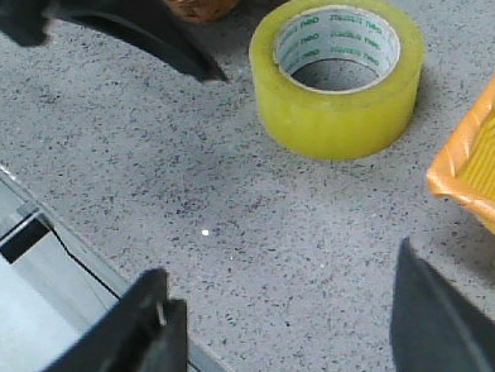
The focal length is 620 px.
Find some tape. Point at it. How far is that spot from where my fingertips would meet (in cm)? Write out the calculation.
Where the fingertips would meet: pixel (288, 310), depth ≈ 11.7 cm
Tape: pixel (350, 27), depth ≈ 43.3 cm
Forward = object depth − fingertip depth = 43.3 − 11.7 = 31.6 cm
Right of the fingertips ≈ 5.1 cm
Down from the fingertips ≈ -11.0 cm
Straight-line distance = √(forward² + right² + down²) = √(31.6² + 5.1² + (-11.0)²) = 33.8 cm
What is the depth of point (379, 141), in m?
0.395
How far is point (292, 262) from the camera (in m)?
0.358
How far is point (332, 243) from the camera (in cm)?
36.5
